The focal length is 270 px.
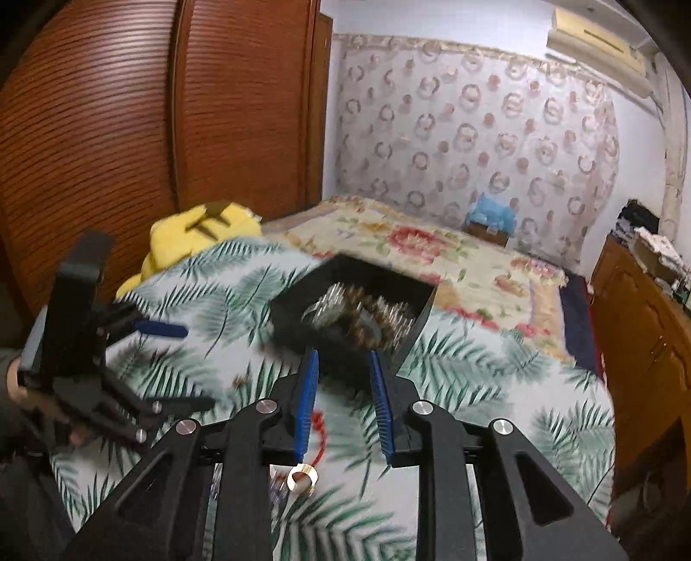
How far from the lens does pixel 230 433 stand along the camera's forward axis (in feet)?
0.20

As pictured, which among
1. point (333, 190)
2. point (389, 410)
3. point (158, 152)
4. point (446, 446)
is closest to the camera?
point (446, 446)

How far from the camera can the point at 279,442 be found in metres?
0.06

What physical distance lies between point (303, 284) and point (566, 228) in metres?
2.06

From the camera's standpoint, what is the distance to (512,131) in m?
1.35

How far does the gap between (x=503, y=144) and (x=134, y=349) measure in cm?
215.6

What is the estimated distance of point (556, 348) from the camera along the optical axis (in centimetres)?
62.7

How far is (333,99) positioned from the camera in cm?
186.3

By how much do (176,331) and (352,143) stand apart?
2.23 m

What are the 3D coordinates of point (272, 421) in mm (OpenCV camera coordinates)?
(-21, 39, 70)

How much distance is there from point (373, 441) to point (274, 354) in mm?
132

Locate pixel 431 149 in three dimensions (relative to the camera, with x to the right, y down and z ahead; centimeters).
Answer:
(66.1, -108.0, 174.0)

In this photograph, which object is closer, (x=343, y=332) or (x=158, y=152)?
(x=343, y=332)

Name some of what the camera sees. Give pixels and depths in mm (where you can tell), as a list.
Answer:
- gold ring [302, 478]
- box [345, 302]: 297 mm
- cloth [496, 388]: 229 mm
- cord [317, 421]

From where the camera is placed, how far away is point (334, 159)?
2.19 metres

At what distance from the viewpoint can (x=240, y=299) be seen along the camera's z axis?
33.3 cm

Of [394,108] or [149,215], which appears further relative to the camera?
[394,108]

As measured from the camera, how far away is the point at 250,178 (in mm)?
1042
